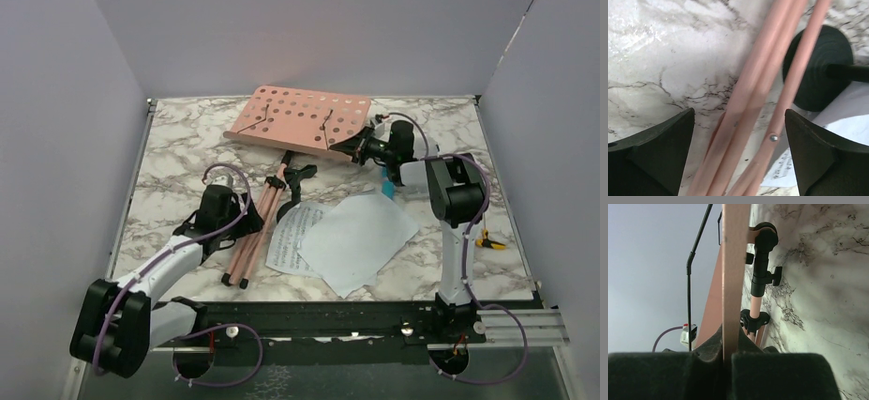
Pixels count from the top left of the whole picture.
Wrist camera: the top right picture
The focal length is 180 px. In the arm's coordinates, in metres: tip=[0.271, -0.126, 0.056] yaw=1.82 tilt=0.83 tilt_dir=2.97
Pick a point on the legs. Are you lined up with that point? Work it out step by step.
Legs: at (759, 93)
Where the gripper would land if it went straight down: (739, 112)
Offset right in the image ≈ 0.019 m
Offset up in the image ≈ 0.016 m
Image right, in the arm's axes = (cos(yaw), sin(yaw)) = (cos(1.82), sin(1.82)) = (-0.247, 0.969)
Image up, in the arm's axes = (-sin(yaw), cos(yaw)) = (-0.969, -0.247)
Move = offset right × image right + offset up × image up = 0.019 × (-0.247, 0.969) + 0.016 × (-0.969, -0.247) = (-0.020, 0.014) m
Target = tip + move = (0.271, -0.126) + (-0.020, 0.014) = (0.251, -0.112) m
Length of the move = √((-0.020)² + 0.014²) = 0.024 m
Lined up (within 0.02 m)? 0.024 ≥ 0.02, so no
